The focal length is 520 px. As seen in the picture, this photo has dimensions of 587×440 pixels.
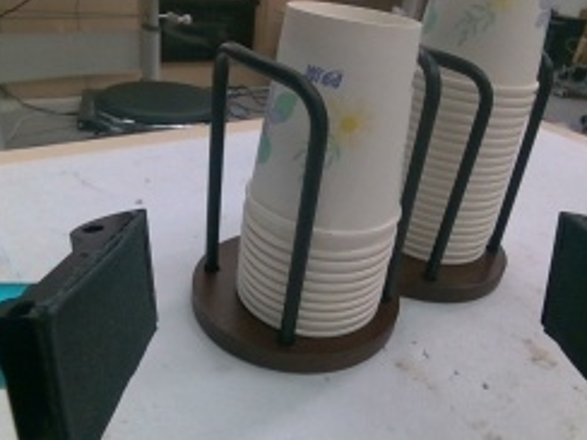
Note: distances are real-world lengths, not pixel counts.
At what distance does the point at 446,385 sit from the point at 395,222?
0.257 feet

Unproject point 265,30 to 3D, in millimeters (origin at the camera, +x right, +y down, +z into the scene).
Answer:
(-149, -1031, 2868)

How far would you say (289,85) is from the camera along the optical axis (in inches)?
7.04

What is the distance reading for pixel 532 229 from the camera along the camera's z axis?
15.36 inches

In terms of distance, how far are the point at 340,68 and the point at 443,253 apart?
0.136m

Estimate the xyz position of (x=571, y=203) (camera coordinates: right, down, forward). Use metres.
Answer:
(0.239, -0.014, 0.444)

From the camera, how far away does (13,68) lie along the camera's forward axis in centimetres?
168.7

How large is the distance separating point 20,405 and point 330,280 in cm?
16.4

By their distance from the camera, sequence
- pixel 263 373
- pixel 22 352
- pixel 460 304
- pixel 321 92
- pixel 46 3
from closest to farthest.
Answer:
1. pixel 22 352
2. pixel 321 92
3. pixel 263 373
4. pixel 460 304
5. pixel 46 3

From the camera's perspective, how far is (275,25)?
2871 mm

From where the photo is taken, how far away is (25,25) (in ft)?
5.958

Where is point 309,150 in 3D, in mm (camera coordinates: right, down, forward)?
(6, -24, 185)

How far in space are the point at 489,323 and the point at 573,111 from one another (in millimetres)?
3687

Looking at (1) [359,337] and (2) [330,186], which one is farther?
(1) [359,337]

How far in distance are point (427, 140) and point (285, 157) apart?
0.067 meters

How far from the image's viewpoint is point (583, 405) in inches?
9.19

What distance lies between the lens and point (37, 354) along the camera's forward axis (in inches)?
2.58

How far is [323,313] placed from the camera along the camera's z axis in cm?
23.1

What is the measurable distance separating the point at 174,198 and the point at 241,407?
0.190 m

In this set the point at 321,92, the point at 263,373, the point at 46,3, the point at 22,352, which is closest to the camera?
the point at 22,352

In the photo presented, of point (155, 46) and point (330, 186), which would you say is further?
point (155, 46)

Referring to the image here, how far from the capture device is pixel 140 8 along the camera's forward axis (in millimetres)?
1893

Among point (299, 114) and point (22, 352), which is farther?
point (299, 114)
